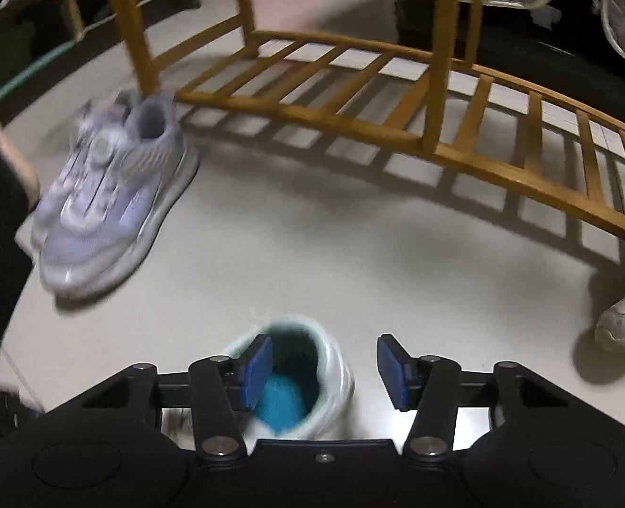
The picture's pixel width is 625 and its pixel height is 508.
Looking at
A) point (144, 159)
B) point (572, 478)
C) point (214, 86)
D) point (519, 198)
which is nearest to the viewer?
point (572, 478)

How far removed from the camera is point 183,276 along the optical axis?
0.921ft

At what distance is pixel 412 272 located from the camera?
0.264 metres

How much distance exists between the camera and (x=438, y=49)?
20.7 centimetres

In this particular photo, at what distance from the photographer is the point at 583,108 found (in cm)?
32.3

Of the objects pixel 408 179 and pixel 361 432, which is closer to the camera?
pixel 361 432

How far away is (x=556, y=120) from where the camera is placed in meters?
0.387

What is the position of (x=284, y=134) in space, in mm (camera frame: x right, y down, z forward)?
(-32, -136, 388)

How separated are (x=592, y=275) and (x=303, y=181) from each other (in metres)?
0.286

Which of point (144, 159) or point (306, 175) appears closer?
point (144, 159)

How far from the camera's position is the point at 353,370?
0.223m

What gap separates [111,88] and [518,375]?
0.768 metres

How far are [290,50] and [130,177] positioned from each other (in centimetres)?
31.1

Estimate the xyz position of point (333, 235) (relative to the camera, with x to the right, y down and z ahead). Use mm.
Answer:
(17, -15, 293)

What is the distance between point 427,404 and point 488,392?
0.023 m

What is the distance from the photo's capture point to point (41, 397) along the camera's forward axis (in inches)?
8.60

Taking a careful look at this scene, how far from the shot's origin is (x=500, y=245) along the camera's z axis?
10.67 inches

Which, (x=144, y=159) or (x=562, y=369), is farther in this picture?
(x=144, y=159)

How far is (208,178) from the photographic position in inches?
13.91

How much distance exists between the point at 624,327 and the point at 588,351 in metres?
0.052

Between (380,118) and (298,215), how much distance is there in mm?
177

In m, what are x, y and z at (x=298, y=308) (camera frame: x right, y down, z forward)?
(-0.010, 0.039, 0.254)

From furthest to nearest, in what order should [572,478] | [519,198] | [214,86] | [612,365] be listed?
[214,86] > [519,198] > [612,365] > [572,478]
